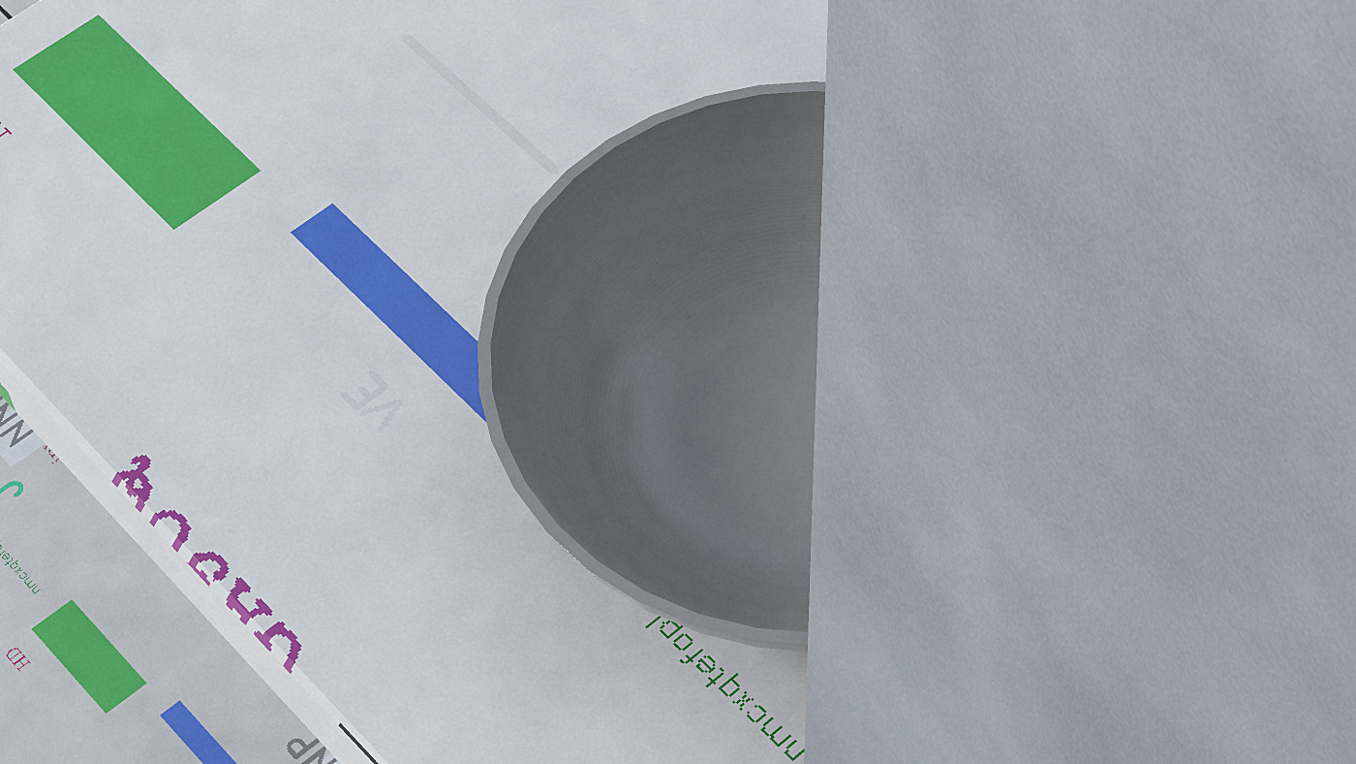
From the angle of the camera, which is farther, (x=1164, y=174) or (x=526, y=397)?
(x=526, y=397)

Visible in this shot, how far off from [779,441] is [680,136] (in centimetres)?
8.0

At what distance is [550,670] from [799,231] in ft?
0.432

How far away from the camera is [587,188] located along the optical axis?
0.703m

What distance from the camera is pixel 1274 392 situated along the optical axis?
352 mm

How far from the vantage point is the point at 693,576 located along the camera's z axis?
2.201 ft

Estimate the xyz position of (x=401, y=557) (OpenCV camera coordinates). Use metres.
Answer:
(-0.065, 0.041, 0.687)

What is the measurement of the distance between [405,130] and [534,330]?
0.092 m

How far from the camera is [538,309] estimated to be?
0.694 metres

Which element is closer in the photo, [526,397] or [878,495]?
[878,495]

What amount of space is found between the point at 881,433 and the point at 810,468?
0.688 ft

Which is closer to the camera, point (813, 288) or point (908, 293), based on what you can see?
point (908, 293)

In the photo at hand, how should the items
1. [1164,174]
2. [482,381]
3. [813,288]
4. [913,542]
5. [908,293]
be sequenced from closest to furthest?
[1164,174]
[908,293]
[913,542]
[482,381]
[813,288]

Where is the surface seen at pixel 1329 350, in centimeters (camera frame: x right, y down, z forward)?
(7.5, -0.4, 33.5)

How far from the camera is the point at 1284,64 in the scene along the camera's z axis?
314mm

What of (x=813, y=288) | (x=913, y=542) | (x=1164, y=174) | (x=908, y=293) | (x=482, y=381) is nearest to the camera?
(x=1164, y=174)

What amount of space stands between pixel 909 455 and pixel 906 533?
2.4 centimetres

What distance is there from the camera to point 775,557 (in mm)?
680

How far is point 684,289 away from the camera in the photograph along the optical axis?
71.8cm

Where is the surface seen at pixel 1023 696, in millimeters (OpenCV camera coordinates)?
(57, 52, 482)

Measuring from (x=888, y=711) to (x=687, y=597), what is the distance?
0.114 m

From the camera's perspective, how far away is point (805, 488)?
2.264 feet

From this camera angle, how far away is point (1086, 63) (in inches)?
14.00
